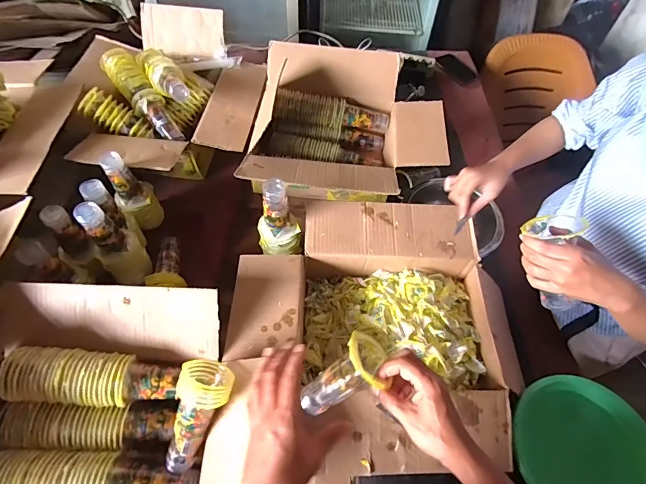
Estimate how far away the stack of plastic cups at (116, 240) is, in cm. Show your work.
Opposite edges: (82, 202), (142, 283)
Physical span ≈ 19.4 cm
Span in pixels = √((142 − 82)² + (283 − 202)²) = 101 px
Focal length ≈ 380 px
Distance from the camera = focal length × physical span / span in pixels = 380 × 19.4 / 101 = 73.0 cm
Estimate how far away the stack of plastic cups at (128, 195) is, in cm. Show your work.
Opposite edges: (99, 160), (162, 221)
Physical span ≈ 19.3 cm
Span in pixels = √((162 − 99)² + (221 − 160)²) = 88 px
Distance from the camera = focal length × physical span / span in pixels = 380 × 19.3 / 88 = 83.3 cm
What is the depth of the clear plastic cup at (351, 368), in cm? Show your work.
Opposite edges: (377, 341), (311, 415)
Physical span ≈ 12.7 cm
Span in pixels = √((377 − 311)² + (415 − 341)²) = 99 px
Distance from the camera = focal length × physical span / span in pixels = 380 × 12.7 / 99 = 48.7 cm
